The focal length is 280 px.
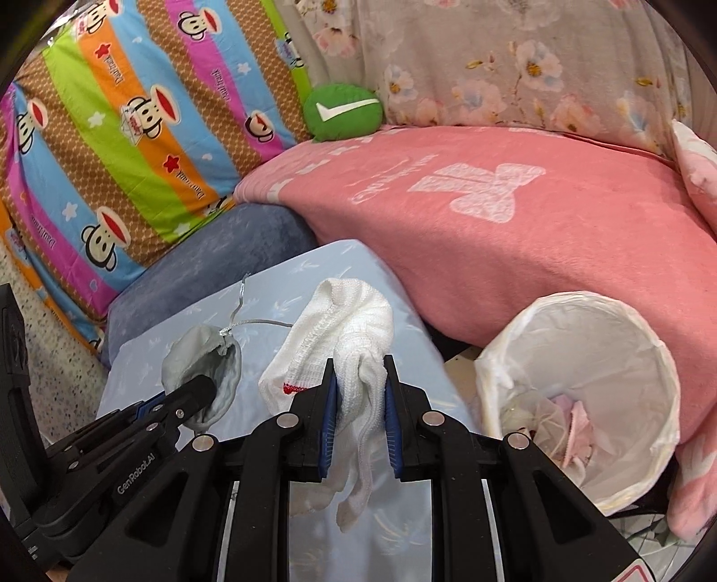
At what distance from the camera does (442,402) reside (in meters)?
0.243

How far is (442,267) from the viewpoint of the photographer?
433 mm

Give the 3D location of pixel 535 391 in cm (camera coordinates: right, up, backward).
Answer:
(27.3, -14.2, -35.5)

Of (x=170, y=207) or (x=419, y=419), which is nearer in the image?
(x=419, y=419)

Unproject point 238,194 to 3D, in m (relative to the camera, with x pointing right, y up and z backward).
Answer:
(-0.477, 0.416, -0.959)

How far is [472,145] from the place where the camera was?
62.0cm

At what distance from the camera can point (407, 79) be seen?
80.0 centimetres

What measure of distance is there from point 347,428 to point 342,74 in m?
1.365

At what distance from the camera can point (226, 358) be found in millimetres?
153

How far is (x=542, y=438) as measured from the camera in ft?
0.950

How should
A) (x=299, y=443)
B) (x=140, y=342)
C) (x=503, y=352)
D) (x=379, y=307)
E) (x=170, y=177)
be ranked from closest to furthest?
(x=299, y=443)
(x=379, y=307)
(x=503, y=352)
(x=140, y=342)
(x=170, y=177)

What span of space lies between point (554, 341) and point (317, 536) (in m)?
0.354

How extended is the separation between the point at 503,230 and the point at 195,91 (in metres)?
1.042

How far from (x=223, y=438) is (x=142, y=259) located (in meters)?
0.859

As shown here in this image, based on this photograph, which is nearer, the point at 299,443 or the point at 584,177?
the point at 299,443

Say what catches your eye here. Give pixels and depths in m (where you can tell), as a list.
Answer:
- pouch (201, 363): 0.148 m
- floral cover (515, 67)
- green round cushion (342, 112): 0.986 m
- white bag (582, 389): 0.309 m
- striped monkey-print pillow (112, 134)

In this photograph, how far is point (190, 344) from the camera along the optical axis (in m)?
0.158

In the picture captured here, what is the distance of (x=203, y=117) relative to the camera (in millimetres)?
716
